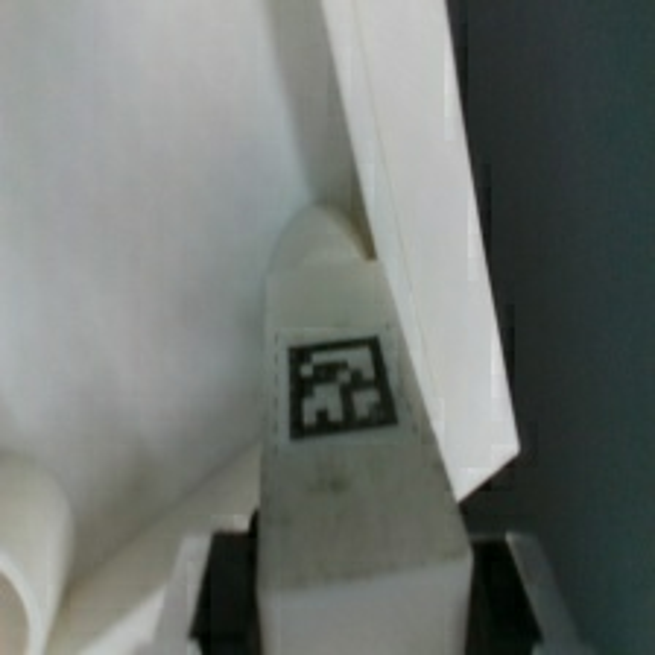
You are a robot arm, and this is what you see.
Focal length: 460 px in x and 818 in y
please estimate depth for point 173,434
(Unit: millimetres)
163 millimetres from the camera.
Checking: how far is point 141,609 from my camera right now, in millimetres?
Somewhere near 155 millimetres.
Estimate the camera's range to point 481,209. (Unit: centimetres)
The depth is 16 centimetres.
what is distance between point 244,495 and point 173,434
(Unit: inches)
Best guess: 1 inch.
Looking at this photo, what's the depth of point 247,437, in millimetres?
Approximately 165 millimetres.
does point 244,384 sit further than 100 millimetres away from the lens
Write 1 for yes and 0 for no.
1
